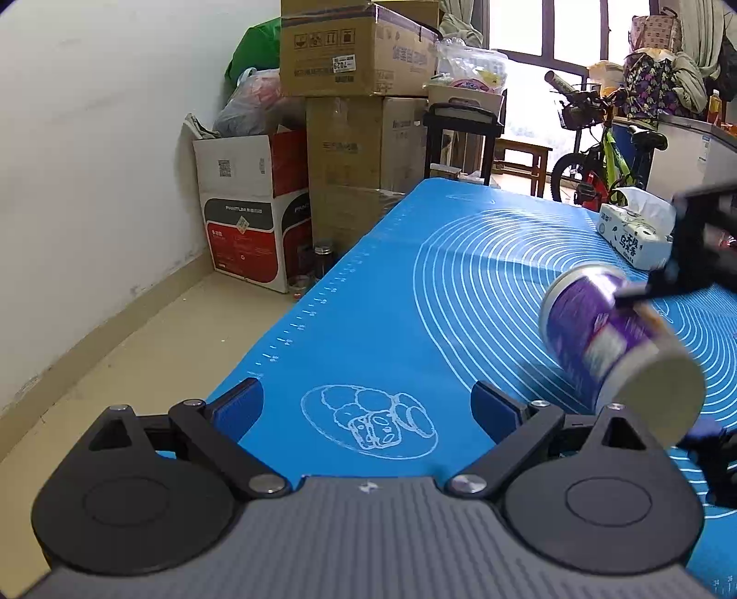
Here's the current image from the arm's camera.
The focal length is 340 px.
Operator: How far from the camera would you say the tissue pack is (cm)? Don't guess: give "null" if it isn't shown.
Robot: 34.5
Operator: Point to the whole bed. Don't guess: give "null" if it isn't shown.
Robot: null
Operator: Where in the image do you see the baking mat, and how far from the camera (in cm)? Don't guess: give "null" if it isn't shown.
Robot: <391, 286>, 31.0 centimeters
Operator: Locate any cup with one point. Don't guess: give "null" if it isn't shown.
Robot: <617, 341>
